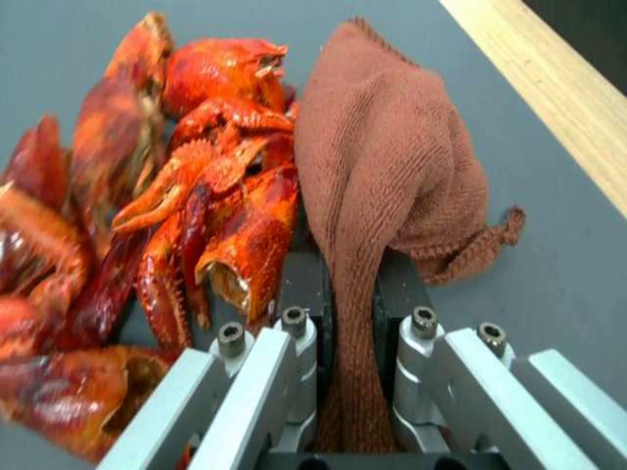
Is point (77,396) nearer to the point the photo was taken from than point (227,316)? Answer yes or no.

yes

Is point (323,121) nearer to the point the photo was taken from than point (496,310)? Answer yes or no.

yes

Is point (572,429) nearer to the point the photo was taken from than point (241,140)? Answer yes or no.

yes

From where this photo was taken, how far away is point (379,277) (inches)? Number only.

4.2

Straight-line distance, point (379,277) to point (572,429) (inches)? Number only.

2.2

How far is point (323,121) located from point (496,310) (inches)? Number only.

3.9

